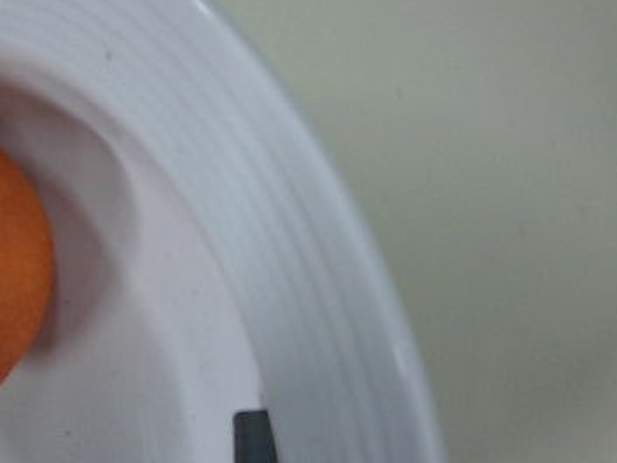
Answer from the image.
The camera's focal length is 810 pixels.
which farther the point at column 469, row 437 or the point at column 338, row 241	The point at column 469, row 437
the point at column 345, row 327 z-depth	11.6 cm
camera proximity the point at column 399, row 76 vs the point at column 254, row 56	The point at column 254, row 56
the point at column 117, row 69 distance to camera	12.5 cm
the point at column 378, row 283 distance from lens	11.3 cm
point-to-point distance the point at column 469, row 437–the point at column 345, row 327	10.5 cm
